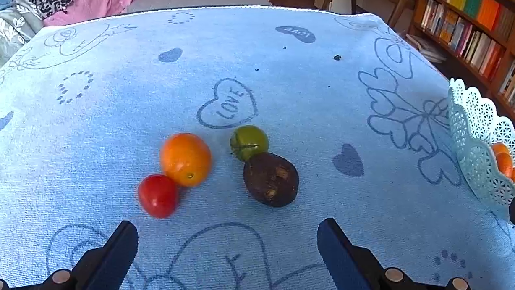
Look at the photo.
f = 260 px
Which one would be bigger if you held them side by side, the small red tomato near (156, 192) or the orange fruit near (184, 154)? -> the orange fruit
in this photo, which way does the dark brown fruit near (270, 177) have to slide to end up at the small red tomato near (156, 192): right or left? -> left
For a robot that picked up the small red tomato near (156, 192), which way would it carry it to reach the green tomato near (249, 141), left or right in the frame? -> right
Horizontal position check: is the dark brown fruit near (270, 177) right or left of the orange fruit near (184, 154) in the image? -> right
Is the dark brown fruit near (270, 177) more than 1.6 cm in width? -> yep
